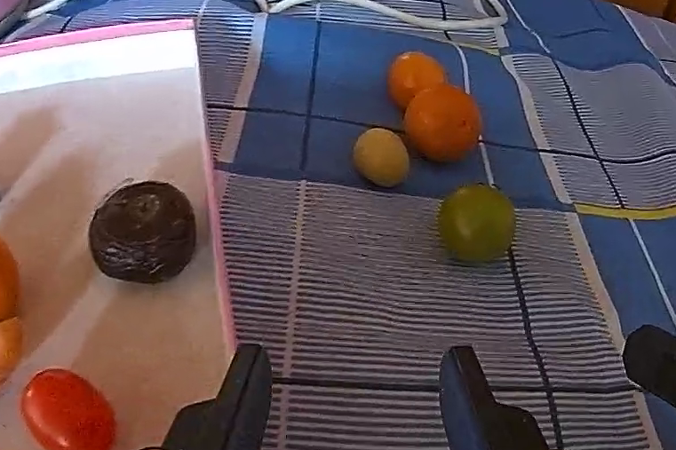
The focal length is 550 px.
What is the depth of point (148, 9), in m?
0.330
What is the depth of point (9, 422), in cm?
14.6
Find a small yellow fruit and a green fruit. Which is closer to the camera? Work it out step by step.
Small yellow fruit: at (381, 157), depth ≈ 25.0 cm
Green fruit: at (476, 224), depth ≈ 21.5 cm
Compare the depths: 21.5 < 25.0
Answer: green fruit
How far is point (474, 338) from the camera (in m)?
0.201
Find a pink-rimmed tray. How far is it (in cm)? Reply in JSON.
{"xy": [158, 130], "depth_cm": 25.9}
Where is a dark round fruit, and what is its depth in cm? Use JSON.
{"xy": [143, 230], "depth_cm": 18.5}
